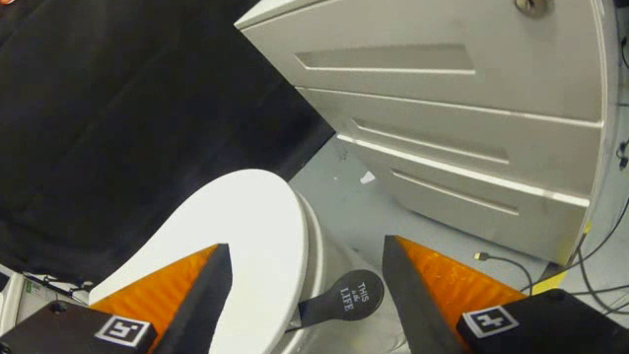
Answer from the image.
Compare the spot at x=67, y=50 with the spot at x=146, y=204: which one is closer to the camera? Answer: spot at x=67, y=50
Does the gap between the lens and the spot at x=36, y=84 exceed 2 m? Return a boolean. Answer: False
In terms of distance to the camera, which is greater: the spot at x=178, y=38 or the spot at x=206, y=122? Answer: spot at x=206, y=122
